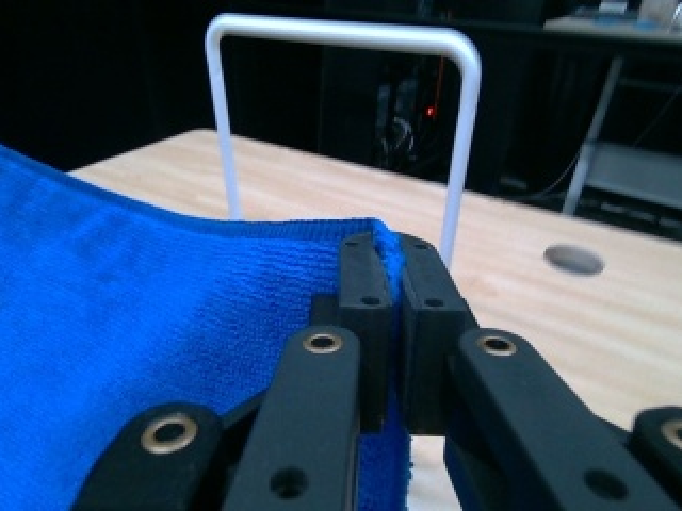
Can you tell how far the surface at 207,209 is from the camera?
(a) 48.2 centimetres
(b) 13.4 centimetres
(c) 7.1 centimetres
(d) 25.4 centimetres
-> (a)
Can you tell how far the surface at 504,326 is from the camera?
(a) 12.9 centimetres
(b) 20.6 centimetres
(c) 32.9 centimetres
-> (c)
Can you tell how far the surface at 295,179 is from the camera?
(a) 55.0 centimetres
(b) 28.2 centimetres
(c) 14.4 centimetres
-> (a)
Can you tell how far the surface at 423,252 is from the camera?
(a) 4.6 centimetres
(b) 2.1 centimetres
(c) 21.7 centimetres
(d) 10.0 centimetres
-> (d)
